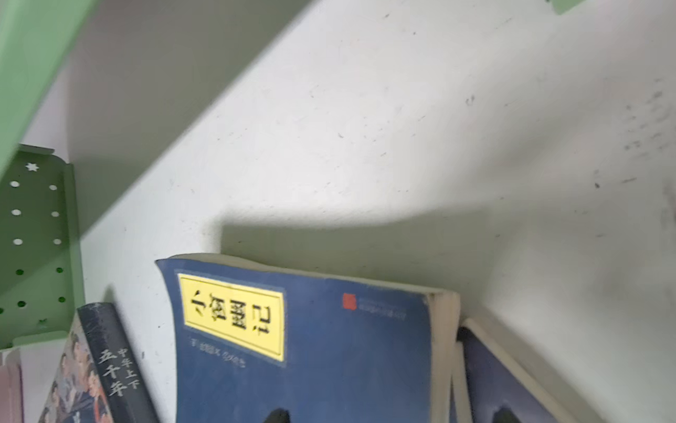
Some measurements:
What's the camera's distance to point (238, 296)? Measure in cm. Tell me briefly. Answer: Close to 19.6 cm.
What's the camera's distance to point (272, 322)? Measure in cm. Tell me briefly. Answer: Close to 17.8 cm.
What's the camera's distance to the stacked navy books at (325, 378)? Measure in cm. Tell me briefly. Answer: Close to 15.0 cm.
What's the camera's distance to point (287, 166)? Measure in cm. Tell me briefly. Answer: Close to 21.7 cm.
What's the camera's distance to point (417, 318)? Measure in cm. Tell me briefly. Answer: Close to 11.7 cm.
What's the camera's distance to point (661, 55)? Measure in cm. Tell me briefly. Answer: Close to 10.1 cm.
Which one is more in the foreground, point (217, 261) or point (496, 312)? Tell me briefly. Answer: Closer: point (496, 312)
